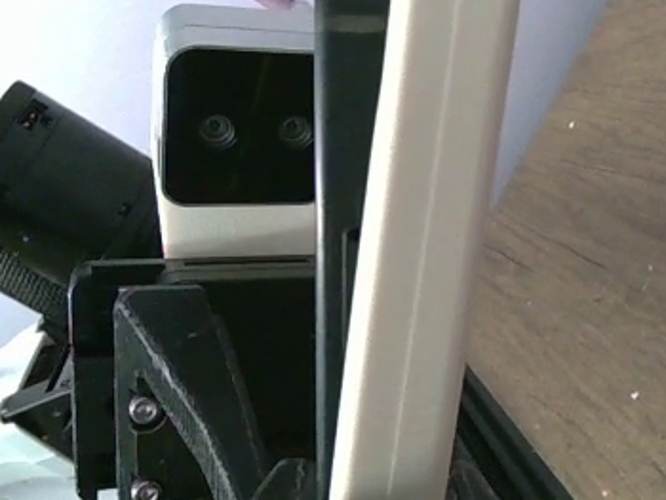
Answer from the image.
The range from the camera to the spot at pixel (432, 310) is 7.6 centimetres.
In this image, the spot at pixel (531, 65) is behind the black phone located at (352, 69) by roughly 61.4 centimetres.
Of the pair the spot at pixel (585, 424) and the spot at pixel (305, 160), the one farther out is the spot at pixel (585, 424).
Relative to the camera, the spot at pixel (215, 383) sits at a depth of 14.7 centimetres.
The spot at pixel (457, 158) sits 7.2 centimetres from the camera.
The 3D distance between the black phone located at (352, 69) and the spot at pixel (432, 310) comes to 2.7 centimetres.
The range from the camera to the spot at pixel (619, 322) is 43.8 centimetres.
